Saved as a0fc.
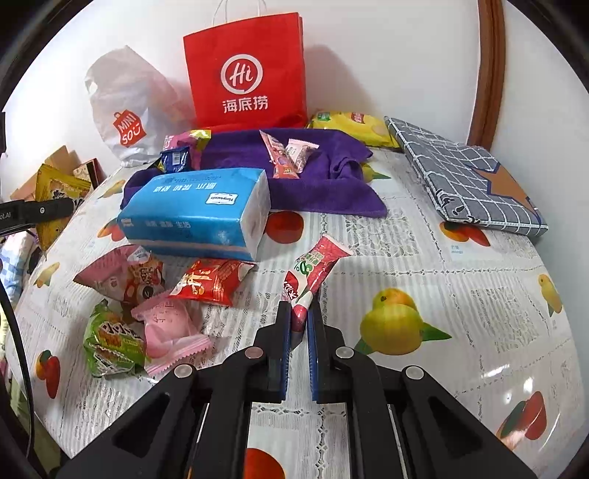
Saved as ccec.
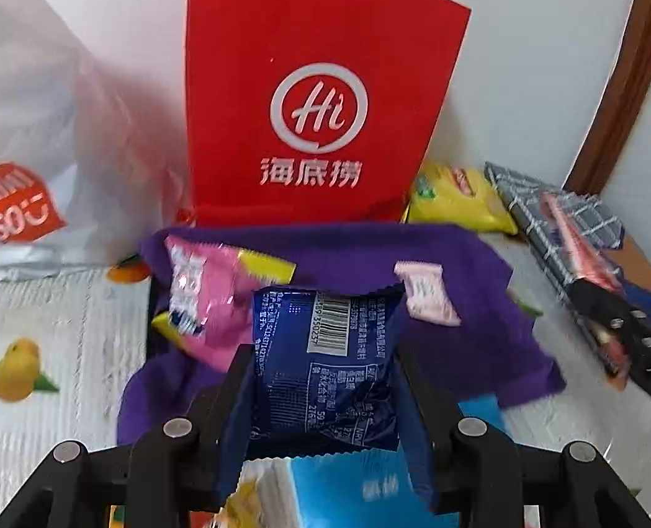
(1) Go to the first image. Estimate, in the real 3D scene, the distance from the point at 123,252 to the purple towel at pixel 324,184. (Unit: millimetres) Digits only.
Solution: 209
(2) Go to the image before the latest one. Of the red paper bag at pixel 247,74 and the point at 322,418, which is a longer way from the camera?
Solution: red paper bag at pixel 247,74
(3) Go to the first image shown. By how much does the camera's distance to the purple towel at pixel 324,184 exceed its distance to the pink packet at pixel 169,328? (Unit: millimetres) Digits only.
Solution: 99
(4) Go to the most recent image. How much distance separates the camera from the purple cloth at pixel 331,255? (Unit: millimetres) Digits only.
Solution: 391
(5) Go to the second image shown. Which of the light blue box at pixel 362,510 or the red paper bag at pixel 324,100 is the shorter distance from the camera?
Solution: light blue box
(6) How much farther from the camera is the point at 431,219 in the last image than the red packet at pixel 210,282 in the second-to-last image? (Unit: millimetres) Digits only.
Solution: 271
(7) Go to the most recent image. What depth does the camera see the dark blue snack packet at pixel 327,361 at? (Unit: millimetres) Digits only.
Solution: 107
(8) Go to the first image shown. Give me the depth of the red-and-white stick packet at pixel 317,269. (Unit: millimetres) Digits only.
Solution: 128
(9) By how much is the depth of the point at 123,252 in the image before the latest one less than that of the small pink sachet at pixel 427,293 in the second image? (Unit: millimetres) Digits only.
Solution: 205
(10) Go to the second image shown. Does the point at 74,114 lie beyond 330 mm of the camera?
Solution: No.
